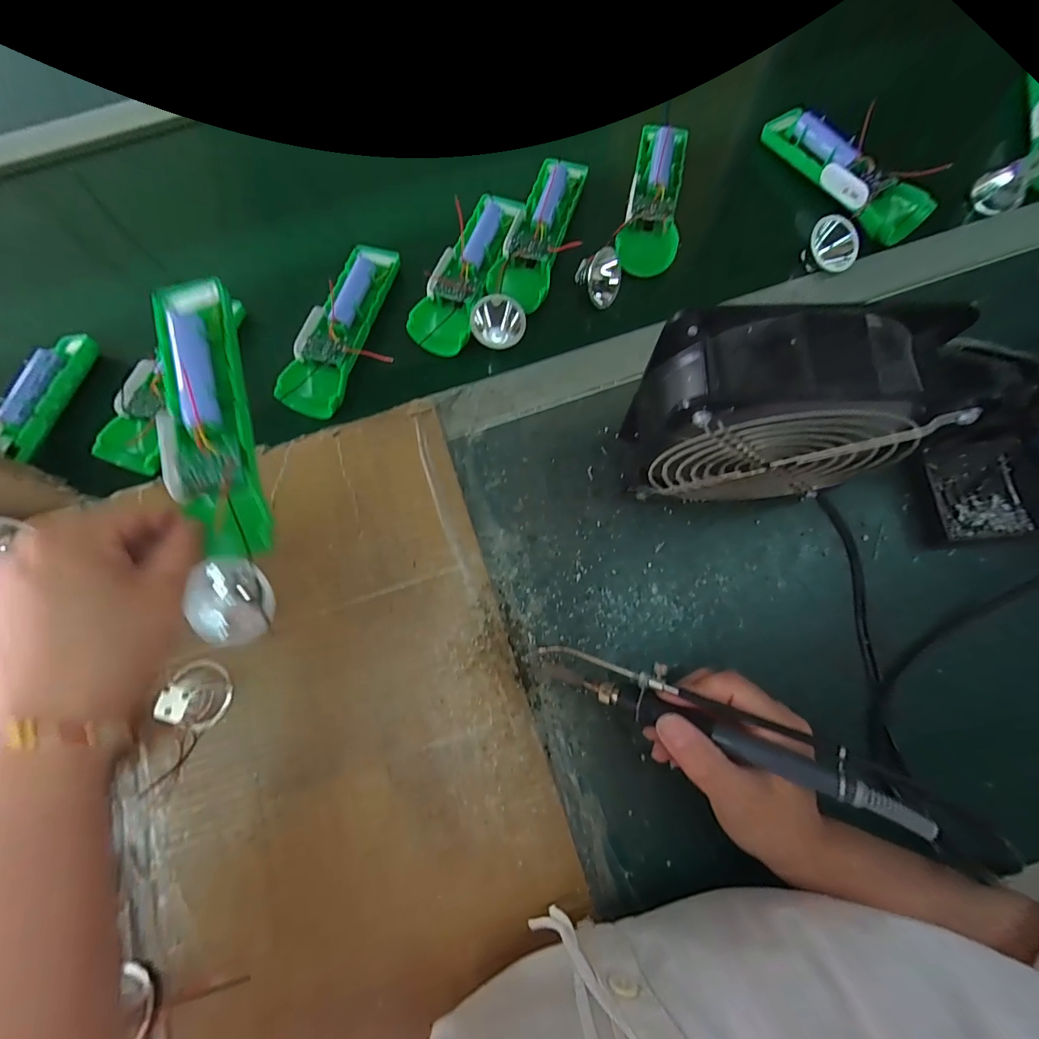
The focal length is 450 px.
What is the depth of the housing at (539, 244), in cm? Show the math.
Edge pixels: (577, 163), (512, 298)
Actual size: about 12.8 cm
Size in pixels = sqrt((577 - 512)^2 + (298 - 163)^2) = 150 px
Distance = focal length * actual size / size in pixels = 450 * 12.8 / 150 = 38.4 cm
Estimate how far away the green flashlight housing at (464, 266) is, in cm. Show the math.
Edge pixels: (492, 195), (430, 354)
Actual size: about 14.3 cm
Size in pixels = sqrt((492 - 430)^2 + (354 - 195)^2) = 171 px
Distance = focal length * actual size / size in pixels = 450 * 14.3 / 171 = 37.6 cm
